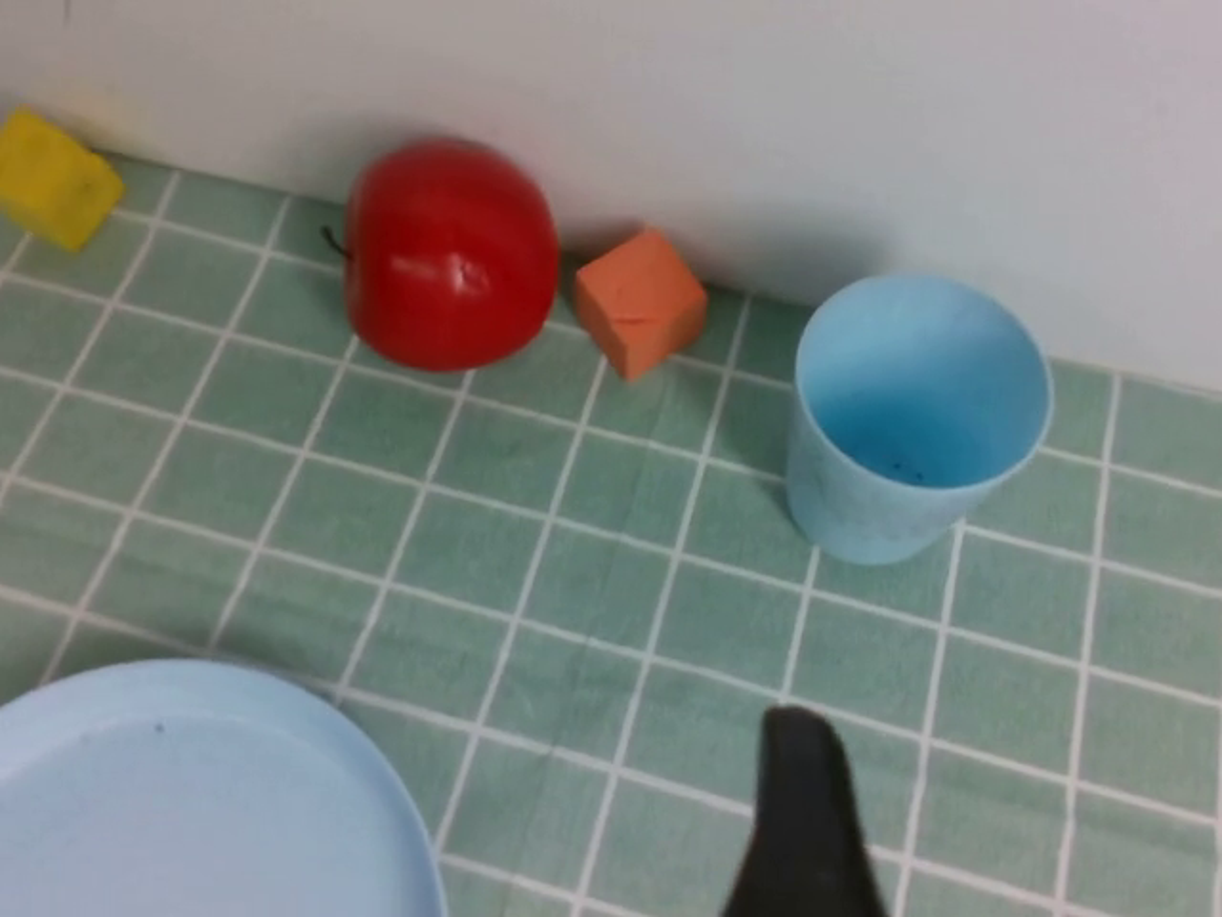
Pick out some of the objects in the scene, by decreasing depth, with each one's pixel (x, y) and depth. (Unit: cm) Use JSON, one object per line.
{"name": "yellow block", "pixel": [58, 190], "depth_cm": 48.8}
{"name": "orange block", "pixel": [640, 302], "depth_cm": 45.7}
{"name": "light blue cup", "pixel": [917, 398], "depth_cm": 42.2}
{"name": "red apple", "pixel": [453, 258], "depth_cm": 41.6}
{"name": "light blue plate", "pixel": [157, 788], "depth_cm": 39.1}

